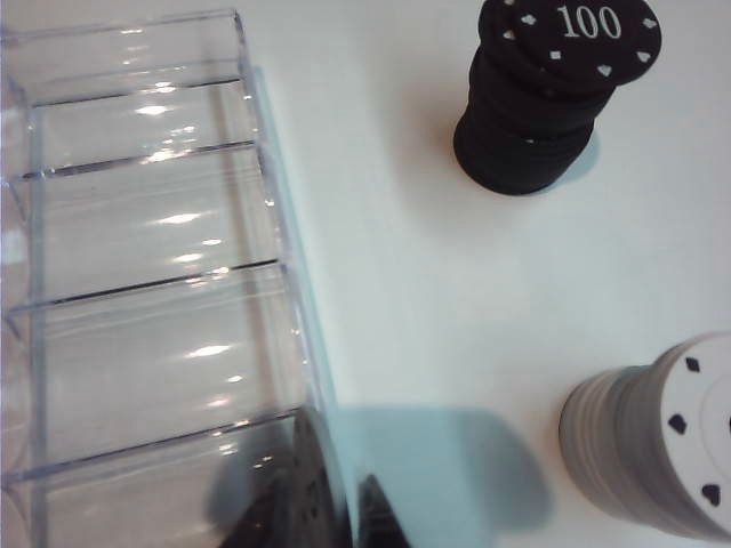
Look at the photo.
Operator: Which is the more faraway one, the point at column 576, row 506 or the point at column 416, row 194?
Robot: The point at column 416, row 194
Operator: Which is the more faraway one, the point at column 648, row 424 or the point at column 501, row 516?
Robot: The point at column 501, row 516
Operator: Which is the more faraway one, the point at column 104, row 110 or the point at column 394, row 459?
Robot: The point at column 104, row 110
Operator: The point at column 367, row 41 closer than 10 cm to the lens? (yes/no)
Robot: No
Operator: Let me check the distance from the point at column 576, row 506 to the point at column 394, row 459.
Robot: 4.9 cm
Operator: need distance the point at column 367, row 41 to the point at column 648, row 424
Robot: 15.8 cm
